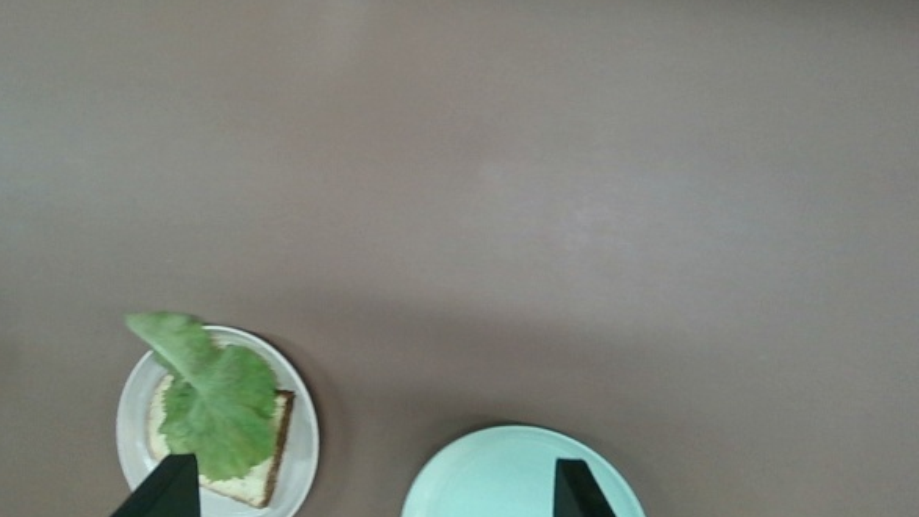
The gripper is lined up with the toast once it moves 0.139 meters left and 0.197 meters down.
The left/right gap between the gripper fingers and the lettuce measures 0.163 meters left.
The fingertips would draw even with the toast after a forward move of 0.362 meters.
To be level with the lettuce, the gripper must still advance 0.363 meters.
